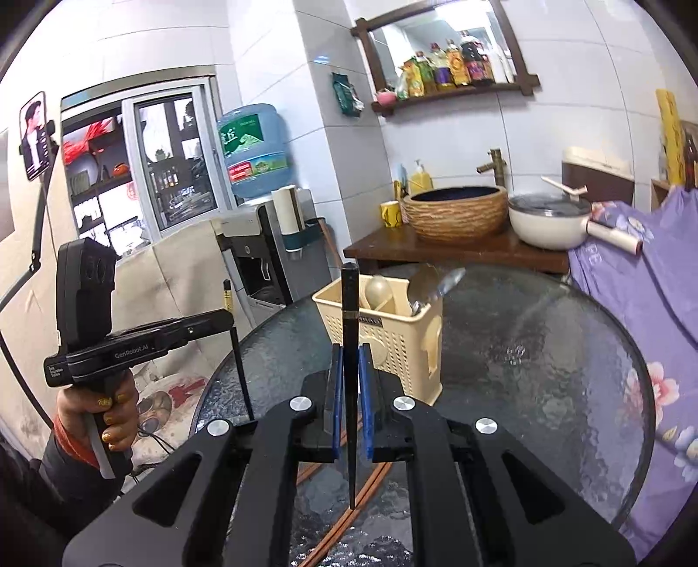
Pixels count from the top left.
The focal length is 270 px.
| depth gap the cream slotted utensil holder at (393, 336) vs the black chopstick at (351, 331) | 15.6 centimetres. |
| the surface at (157, 218) depth estimate | 92.4 centimetres. |
| closest to lens, the surface at (532, 394) or the surface at (240, 162) | The surface at (532, 394). |
| sensor-to-surface at (248, 383) distance | 43.2 centimetres. |
| the black chopstick at (351, 331) → the cream slotted utensil holder at (393, 336) length | 16.6 centimetres. |
| the surface at (420, 293) depth from viewpoint | 28.0 centimetres. |
| the surface at (400, 63) distance to camera | 94.6 centimetres. |
| camera-to-surface at (304, 213) distance | 108.5 centimetres. |
